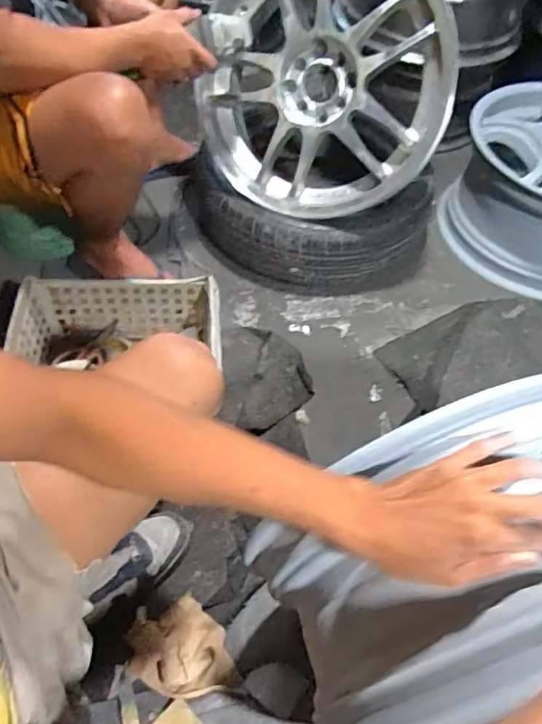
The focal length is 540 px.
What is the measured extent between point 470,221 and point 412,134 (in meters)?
0.28

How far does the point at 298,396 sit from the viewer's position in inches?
38.70

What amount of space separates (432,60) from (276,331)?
55.7 cm

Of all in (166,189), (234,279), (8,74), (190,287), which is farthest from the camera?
(166,189)

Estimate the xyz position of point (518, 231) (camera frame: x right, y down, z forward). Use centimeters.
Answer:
(51.1, -26.8, 112.9)

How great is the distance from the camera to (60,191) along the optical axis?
0.82m

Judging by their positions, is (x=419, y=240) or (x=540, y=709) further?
(x=419, y=240)

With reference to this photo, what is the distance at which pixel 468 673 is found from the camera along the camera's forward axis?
1.282 feet

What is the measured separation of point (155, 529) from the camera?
0.79 m

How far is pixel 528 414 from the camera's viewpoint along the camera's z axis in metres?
0.48

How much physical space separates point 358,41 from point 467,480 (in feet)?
2.94

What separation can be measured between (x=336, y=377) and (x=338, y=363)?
36 millimetres

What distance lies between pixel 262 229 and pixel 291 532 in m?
0.69

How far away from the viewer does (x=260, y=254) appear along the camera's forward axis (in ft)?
3.67

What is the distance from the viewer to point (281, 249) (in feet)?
3.54

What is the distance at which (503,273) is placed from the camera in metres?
1.20

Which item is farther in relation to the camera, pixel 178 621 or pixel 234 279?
pixel 234 279

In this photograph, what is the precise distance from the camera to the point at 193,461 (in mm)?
389

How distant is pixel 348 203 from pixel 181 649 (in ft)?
2.61

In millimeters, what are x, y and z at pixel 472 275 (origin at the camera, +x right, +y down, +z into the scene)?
(446, -191, 1211)

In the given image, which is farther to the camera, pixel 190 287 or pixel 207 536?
pixel 190 287

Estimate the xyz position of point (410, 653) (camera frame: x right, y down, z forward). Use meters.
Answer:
(0.110, 0.229, 0.424)

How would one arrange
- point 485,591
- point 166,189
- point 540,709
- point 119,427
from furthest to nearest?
point 166,189 → point 485,591 → point 119,427 → point 540,709
